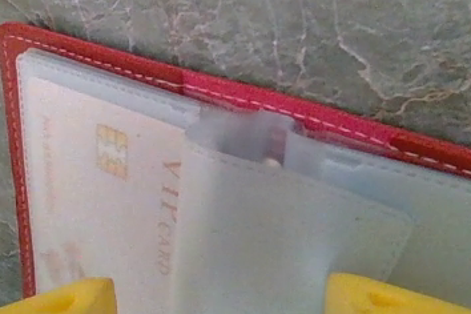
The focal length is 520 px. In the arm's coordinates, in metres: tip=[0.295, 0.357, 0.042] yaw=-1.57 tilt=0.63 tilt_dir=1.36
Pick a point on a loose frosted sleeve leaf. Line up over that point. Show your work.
Loose frosted sleeve leaf: pixel (277, 293)
Going straight down, the gripper lands at: (253, 263)
Error right in the picture: about 0.004 m
Error up in the picture: about -0.005 m
Picture right, in the arm's axes = (cos(yaw), sin(yaw)) = (cos(-1.57), sin(-1.57)) = (0.001, -1.000)
Picture up, in the arm's axes = (-sin(yaw), cos(yaw)) = (1.000, 0.001)
Move = error right * picture right + error up * picture up = 0.004 * (0.001, -1.000) + (-0.005) * (1.000, 0.001) = (-0.005, -0.004) m
New position = tip + move = (0.295, 0.357) + (-0.005, -0.004) = (0.290, 0.353) m
Length of the move = sqrt((-0.005)^2 + (-0.004)^2) = 0.006 m
Lined up already (within 0.02 m)? 0.006 < 0.02, so yes
